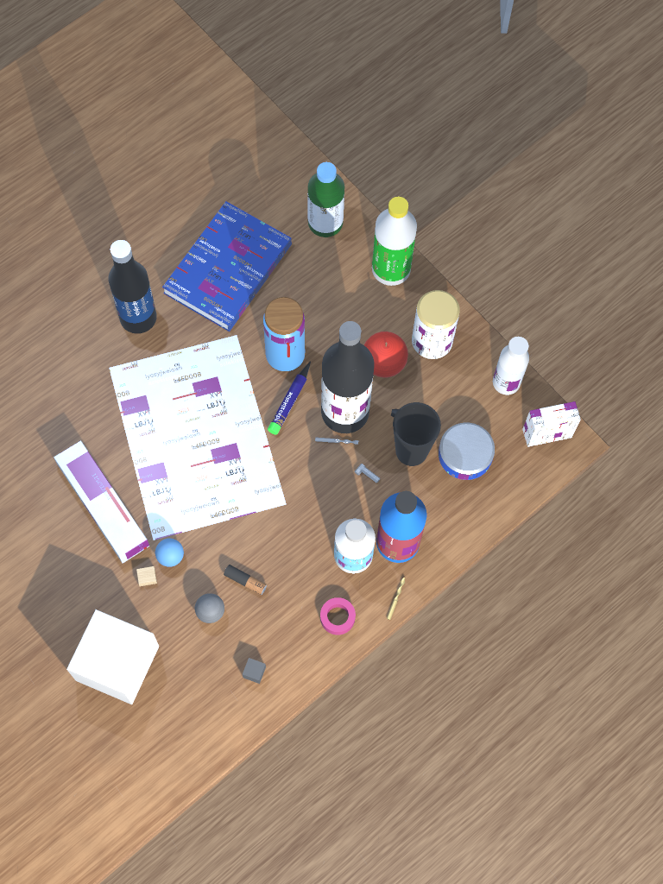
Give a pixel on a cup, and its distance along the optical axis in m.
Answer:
(415, 432), 2.235 m

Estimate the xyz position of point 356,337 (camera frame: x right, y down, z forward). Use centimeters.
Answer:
(3.5, -14.3, 198.4)

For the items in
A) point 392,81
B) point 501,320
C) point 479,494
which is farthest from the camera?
point 392,81

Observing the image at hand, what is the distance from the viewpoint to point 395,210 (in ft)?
7.099

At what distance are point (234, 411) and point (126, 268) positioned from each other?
0.956 ft

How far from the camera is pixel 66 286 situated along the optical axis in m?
2.339

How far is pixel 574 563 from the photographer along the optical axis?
294.9 cm

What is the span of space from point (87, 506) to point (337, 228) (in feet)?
2.018

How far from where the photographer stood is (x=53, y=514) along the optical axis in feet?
7.230

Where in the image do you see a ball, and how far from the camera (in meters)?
(169, 552), 2.142 meters

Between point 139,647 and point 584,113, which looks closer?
point 139,647

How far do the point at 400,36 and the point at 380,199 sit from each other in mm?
441

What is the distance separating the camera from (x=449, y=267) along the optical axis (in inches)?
125.21

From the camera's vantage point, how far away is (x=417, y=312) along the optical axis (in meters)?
2.200

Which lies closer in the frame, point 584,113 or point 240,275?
point 240,275

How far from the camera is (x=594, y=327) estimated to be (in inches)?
123.39

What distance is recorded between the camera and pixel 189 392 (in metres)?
2.277

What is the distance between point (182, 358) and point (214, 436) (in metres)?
0.143

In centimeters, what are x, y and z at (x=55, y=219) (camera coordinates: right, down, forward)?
(-45.6, -36.8, 238.1)
